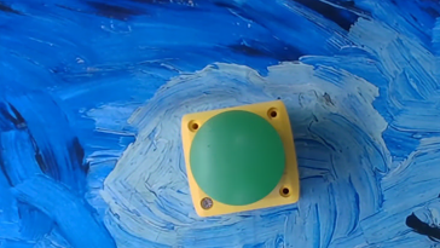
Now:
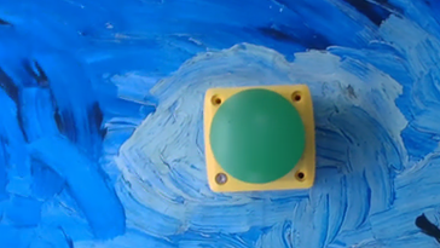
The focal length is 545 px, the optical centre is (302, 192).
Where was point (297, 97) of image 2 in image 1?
[273, 113]
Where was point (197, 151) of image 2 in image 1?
[182, 176]
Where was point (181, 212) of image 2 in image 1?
[173, 238]
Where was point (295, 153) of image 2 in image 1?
[277, 169]
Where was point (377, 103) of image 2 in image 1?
[355, 107]
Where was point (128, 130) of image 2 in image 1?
[110, 162]
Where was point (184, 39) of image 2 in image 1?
[156, 65]
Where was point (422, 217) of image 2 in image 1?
[412, 216]
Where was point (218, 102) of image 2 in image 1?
[195, 127]
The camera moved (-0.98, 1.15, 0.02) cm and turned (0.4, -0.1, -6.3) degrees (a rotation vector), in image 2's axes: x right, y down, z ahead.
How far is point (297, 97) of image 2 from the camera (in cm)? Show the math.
Match in image 1: (273, 113)
Lens distortion: small
Corrected for the turn = (273, 113) rotated by (-0.4, 0.1, 6.3) degrees = (283, 114)
Parallax in y = 114 - 97 = 17 px
Pixels from centre = 114 - 192 = -78 px
Depth = (focal length · move down - pixels from centre · move ahead) / parallax = (545 · 1.15 - (-78) · 0.02) / 17 = (626.75 - (-1.56)) / 17 = 628.31 / 17 = 37.0 cm
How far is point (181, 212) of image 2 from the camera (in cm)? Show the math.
Match in image 1: (173, 238)
Lens distortion: small
Corrected for the turn = (173, 238) rotated by (-0.4, 0.1, 6.3) degrees = (169, 227)
Parallax in y = 227 - 212 = 15 px
Pixels from centre = 227 - 192 = 35 px
Depth = (focal length · move down - pixels from centre · move ahead) / parallax = (545 · 1.15 - 35 · 0.02) / 15 = (626.75 - 0.7) / 15 = 626.05 / 15 = 41.7 cm
